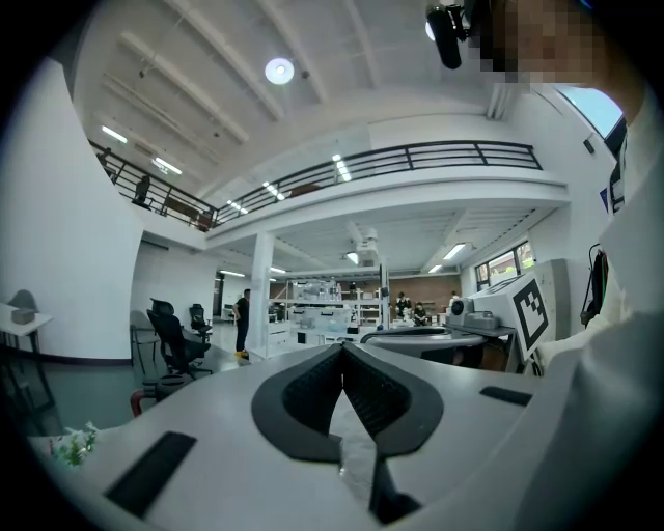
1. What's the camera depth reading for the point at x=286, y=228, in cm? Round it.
Looks like 264 centimetres.
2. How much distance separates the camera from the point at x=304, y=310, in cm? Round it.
Roughly 217 centimetres.
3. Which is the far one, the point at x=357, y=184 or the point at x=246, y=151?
It would be the point at x=246, y=151.
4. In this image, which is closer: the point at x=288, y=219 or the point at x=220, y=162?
The point at x=288, y=219, I think.
